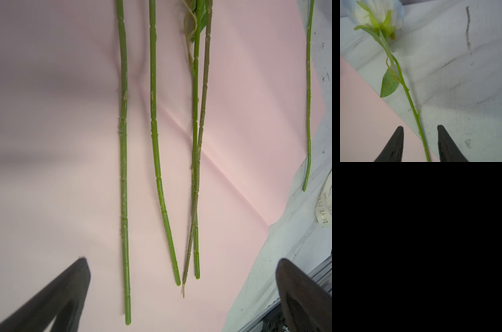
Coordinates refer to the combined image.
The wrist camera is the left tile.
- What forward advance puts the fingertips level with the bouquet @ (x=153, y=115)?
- Still 0.112 meters.
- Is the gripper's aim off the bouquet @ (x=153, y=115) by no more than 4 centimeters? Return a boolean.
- false
